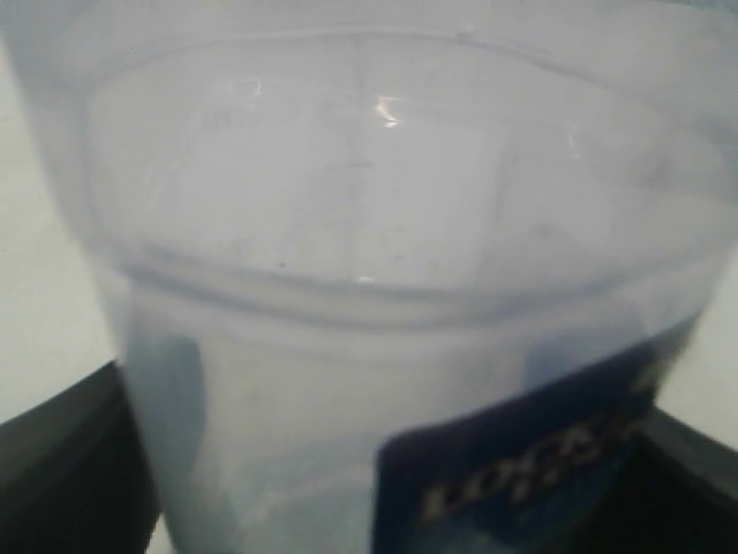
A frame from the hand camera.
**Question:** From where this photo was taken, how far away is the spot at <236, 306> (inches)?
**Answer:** Somewhere near 8.7 inches.

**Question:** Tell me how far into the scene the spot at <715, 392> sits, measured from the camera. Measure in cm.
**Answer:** Approximately 20.3 centimeters.

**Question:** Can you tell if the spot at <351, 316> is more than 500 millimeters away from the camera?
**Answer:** nope

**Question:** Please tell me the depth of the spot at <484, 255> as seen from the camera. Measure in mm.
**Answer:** Close to 264 millimeters.

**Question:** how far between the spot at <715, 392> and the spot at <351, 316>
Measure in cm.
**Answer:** About 13.3 centimeters apart.

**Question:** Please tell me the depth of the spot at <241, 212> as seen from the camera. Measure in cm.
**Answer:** Estimated at 27.3 centimeters.

